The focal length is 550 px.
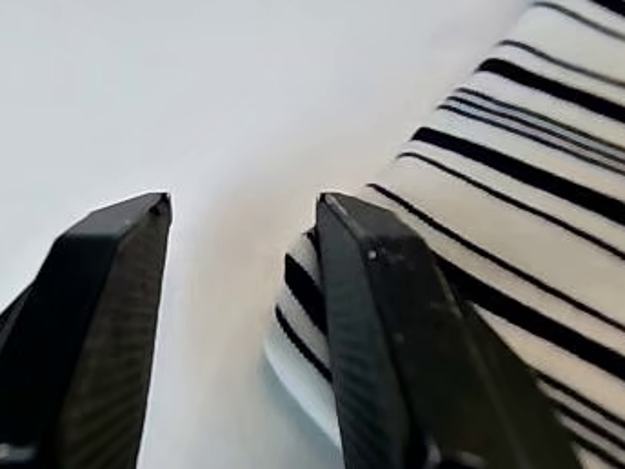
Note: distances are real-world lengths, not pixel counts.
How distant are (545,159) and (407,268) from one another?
0.168 ft

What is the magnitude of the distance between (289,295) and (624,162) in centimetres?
6.5

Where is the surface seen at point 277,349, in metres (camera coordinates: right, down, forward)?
(-0.006, 0.020, 0.096)

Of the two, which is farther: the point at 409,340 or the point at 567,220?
the point at 567,220

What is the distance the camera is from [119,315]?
2.74 inches

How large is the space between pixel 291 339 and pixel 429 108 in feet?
0.186

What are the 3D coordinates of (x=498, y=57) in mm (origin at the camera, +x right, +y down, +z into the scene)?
(41, -39, 122)

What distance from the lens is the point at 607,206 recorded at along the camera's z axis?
0.332ft

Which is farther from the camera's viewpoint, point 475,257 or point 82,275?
point 475,257

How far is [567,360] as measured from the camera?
0.090 m

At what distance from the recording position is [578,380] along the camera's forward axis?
88 millimetres

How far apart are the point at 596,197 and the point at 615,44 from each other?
0.038 m

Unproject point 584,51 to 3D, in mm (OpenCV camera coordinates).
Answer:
(57, -38, 118)

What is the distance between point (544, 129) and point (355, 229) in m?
0.053

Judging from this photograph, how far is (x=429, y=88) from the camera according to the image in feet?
0.394

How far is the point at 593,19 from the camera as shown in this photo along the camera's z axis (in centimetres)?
12.2

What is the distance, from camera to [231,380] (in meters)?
0.095

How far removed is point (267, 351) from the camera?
0.096 metres

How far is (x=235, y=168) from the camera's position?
0.114 m

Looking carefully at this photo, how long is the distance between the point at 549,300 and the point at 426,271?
3.5cm
